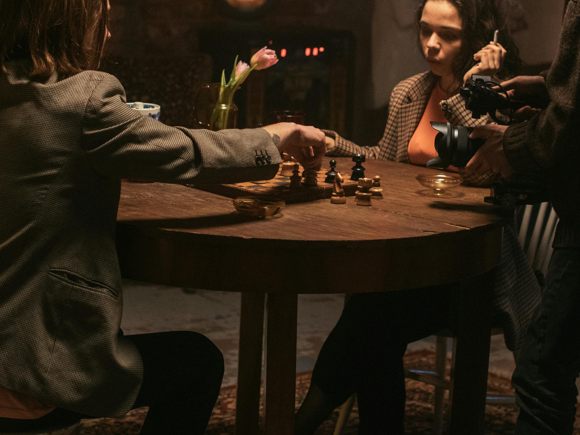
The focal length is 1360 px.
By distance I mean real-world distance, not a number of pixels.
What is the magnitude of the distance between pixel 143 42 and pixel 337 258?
3.58m

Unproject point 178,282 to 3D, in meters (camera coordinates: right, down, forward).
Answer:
(-0.21, 0.12, 2.61)

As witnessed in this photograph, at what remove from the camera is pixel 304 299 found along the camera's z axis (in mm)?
5434

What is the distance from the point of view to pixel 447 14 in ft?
11.6

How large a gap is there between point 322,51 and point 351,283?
3912mm

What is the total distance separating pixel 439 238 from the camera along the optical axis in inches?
103

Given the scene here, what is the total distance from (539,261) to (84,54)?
61.3 inches

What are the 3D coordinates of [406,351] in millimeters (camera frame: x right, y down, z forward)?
(398, 454, 4667)

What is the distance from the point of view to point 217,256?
100 inches

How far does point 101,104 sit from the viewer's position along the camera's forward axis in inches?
97.2

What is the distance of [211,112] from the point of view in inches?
124

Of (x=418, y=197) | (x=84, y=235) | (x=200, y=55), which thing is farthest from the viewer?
(x=200, y=55)

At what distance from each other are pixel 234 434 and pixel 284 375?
1.07 meters

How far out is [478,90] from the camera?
2793 millimetres

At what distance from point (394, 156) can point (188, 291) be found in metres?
1.95

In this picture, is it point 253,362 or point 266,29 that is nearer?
point 253,362

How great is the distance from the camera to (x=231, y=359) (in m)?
4.57

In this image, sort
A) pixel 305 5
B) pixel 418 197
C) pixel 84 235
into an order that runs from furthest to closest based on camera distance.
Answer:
1. pixel 305 5
2. pixel 418 197
3. pixel 84 235

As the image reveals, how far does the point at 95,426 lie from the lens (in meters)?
3.88

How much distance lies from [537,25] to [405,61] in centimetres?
129

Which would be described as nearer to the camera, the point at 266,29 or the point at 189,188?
the point at 189,188

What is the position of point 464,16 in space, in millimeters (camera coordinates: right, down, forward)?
(457, -525, 3528)

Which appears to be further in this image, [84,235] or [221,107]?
[221,107]
